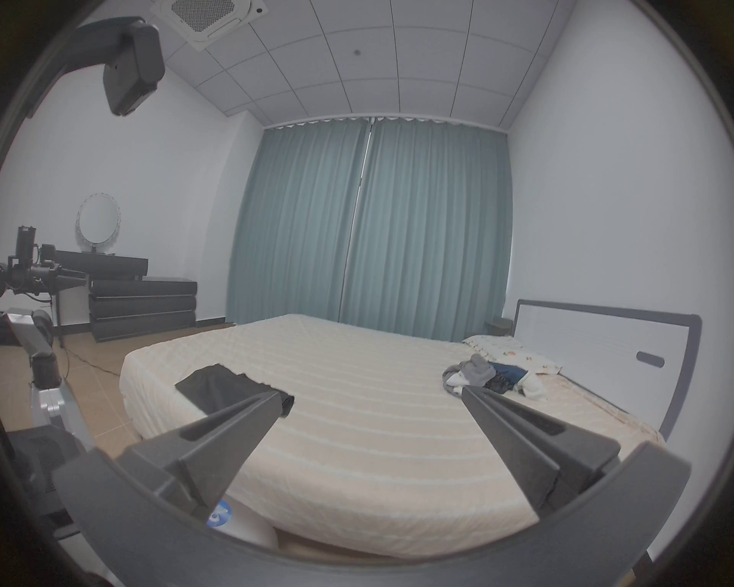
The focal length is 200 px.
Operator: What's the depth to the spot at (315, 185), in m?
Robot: 2.107m.
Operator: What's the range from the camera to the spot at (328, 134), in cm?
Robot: 207.5cm.
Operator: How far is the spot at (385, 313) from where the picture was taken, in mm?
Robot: 2013mm.
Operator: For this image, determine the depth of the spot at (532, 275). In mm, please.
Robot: 1347mm.
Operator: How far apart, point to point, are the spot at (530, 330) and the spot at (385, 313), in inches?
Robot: 51.9in.
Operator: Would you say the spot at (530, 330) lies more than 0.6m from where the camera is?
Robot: Yes.
